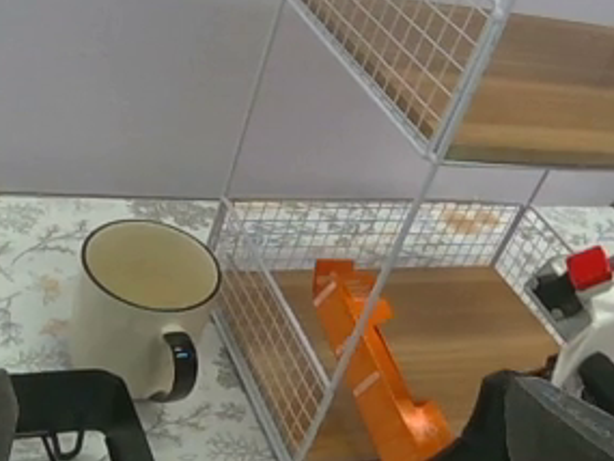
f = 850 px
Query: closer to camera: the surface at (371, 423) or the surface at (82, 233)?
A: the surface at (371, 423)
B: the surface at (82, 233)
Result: A
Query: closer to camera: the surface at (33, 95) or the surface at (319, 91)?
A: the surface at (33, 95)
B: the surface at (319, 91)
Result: A
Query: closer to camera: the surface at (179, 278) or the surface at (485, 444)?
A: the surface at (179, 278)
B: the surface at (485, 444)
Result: B
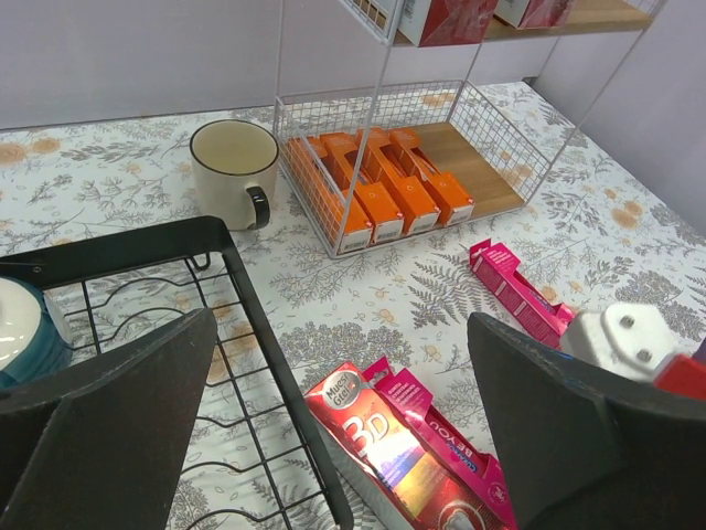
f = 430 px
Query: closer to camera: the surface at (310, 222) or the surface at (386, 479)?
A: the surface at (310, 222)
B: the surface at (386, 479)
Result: B
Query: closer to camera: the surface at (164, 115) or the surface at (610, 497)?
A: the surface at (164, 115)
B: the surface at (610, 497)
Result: B
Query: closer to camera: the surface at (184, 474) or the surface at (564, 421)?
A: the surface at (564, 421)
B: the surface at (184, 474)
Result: A
